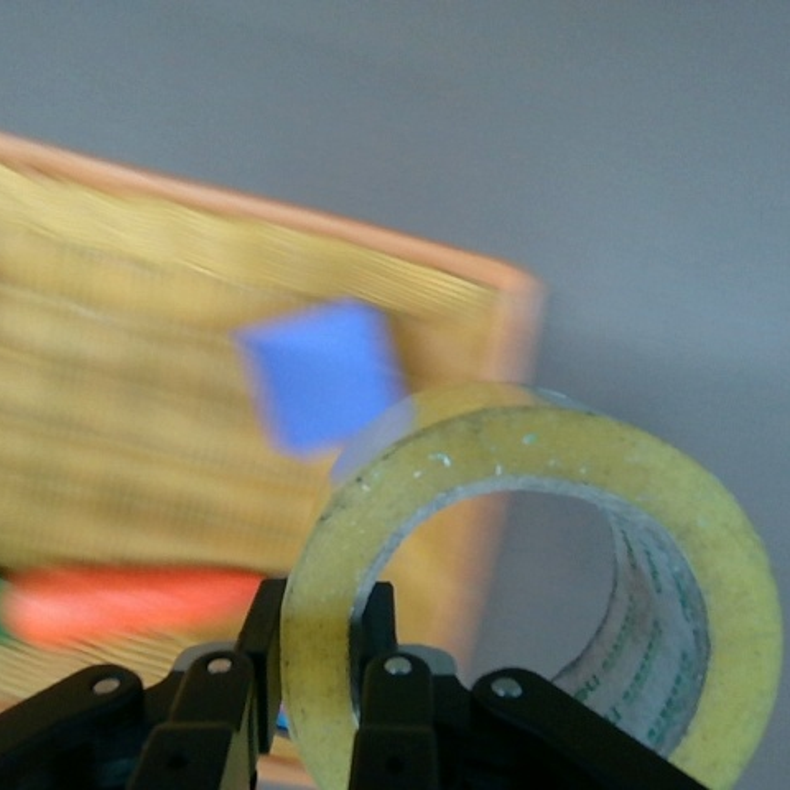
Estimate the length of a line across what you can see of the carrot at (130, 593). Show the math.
True span ~ 3.5 cm
Endpoints: (130, 568), (130, 634)
Span in pixels = 634 - 568 = 66 px
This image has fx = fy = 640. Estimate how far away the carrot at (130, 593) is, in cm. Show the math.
Depth = focal length * true span / span in pixels = 640 * 3.5 / 66 = 33.9 cm
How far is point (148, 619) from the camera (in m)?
0.350
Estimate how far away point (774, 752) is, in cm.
41.5
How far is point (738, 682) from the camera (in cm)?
13.5
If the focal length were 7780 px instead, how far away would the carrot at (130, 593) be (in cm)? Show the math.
Depth = focal length * true span / span in pixels = 7780 * 3.5 / 66 = 412.6 cm
